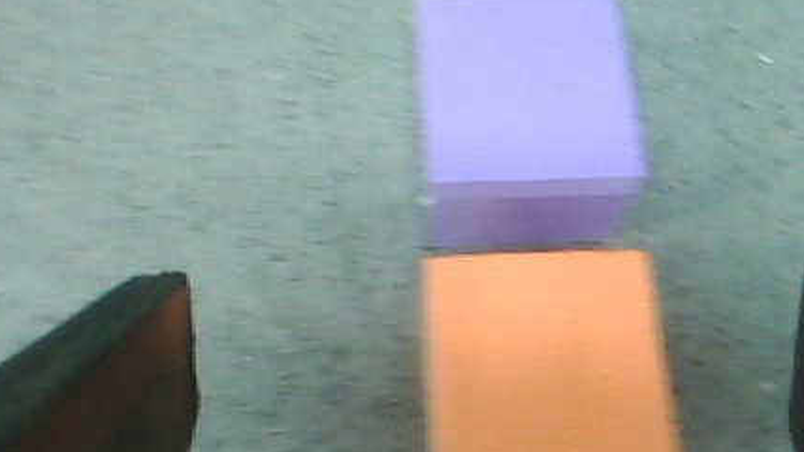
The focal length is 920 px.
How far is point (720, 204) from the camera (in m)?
0.317
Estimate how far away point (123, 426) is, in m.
0.087
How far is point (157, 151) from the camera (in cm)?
31.1
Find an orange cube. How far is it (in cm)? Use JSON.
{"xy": [548, 385], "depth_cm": 22.8}
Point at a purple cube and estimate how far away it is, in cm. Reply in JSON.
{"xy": [535, 157], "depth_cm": 25.6}
